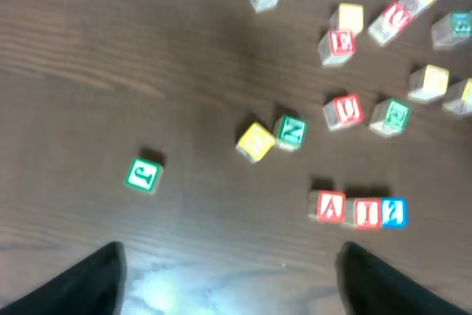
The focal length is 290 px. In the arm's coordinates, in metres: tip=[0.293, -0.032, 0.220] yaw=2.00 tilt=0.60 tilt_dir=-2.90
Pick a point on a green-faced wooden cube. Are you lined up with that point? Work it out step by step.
Green-faced wooden cube: at (146, 171)
Spot straight below the gripper: (201, 214)
Gap right in the image ≈ -0.060 m
Gap up in the image ≈ 0.045 m
Image right, in the arm's axes = (cos(yaw), sin(yaw)) = (cos(2.00), sin(2.00)) = (-0.416, 0.909)
Image up, in the arm's axes = (-sin(yaw), cos(yaw)) = (-0.909, -0.416)
Move = gap right × image right + gap up × image up = -0.060 × (-0.416, 0.909) + 0.045 × (-0.909, -0.416) = (-0.016, -0.073) m
Goal = tip + move = (0.293, -0.032) + (-0.016, -0.073) = (0.277, -0.105) m
Distance to move = √((-0.016)² + (-0.073)²) = 0.075 m
Lined up (within 0.02 m)? 0.075 ≥ 0.02, so no
